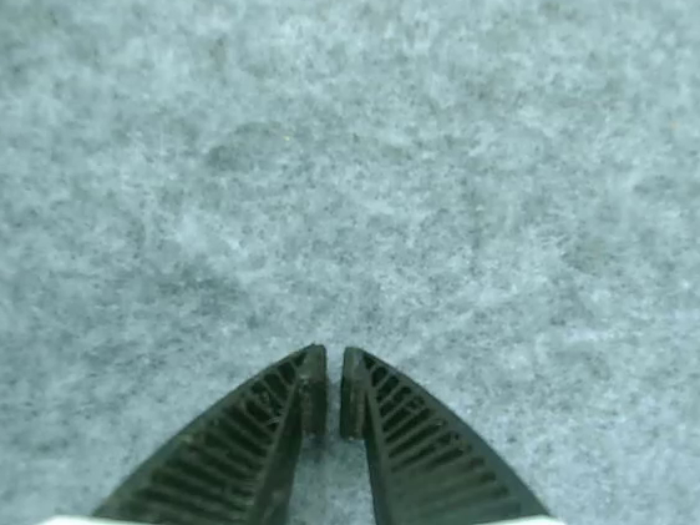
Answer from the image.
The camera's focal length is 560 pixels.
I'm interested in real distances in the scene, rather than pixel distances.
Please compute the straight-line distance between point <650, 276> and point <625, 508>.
0.052m
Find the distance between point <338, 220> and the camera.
0.123m
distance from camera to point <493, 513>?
0.080m
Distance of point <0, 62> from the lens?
0.120m
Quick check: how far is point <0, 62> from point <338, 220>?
0.079m
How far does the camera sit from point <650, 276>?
0.127m
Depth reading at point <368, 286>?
0.124m
